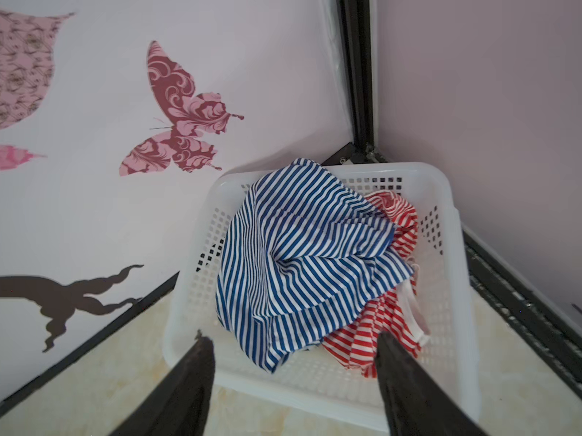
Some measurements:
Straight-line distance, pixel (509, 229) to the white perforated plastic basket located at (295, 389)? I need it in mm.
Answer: 326 mm
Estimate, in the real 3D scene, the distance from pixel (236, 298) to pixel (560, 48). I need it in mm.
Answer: 404 mm
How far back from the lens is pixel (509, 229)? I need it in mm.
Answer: 318 mm
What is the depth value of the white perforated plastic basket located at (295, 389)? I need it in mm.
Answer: 261 mm
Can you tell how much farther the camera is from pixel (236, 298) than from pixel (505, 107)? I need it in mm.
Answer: 129 mm
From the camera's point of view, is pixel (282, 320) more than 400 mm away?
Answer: No
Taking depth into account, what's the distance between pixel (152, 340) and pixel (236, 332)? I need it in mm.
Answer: 224 mm
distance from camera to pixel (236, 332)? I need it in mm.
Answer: 326 mm
